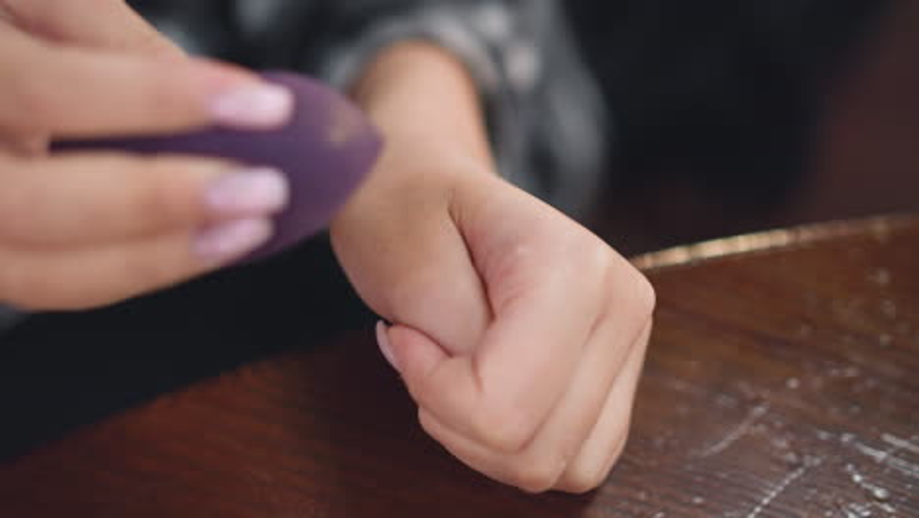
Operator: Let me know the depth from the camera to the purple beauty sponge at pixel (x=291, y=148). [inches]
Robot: 9.3
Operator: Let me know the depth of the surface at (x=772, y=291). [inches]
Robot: 12.7
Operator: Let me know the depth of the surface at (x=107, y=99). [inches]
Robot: 9.1
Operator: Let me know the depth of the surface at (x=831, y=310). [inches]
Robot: 12.5
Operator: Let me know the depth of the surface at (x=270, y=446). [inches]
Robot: 11.2
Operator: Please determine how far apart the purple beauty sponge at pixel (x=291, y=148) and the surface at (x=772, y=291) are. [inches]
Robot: 5.3
